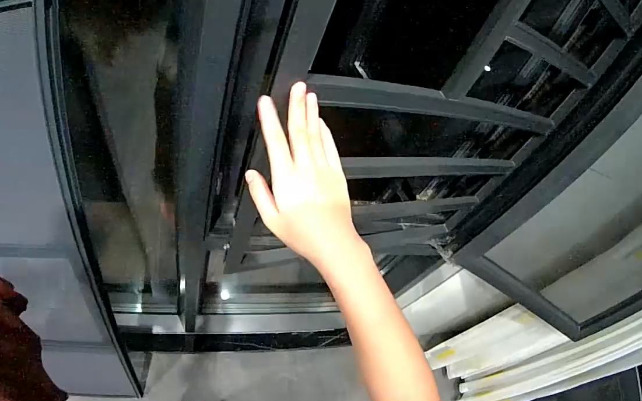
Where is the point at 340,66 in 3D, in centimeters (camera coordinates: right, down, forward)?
(6.8, -41.2, 104.6)

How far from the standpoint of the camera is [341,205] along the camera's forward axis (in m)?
0.319

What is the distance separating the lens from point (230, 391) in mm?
1157

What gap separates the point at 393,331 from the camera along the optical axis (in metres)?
0.313

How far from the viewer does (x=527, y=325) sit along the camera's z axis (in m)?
1.085

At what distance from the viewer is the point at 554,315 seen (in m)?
0.789

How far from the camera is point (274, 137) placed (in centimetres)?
29.7

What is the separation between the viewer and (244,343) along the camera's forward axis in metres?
1.256

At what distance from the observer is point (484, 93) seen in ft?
2.199

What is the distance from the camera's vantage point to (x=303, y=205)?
11.90 inches

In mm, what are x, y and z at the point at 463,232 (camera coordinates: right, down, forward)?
(333, 66, 788)
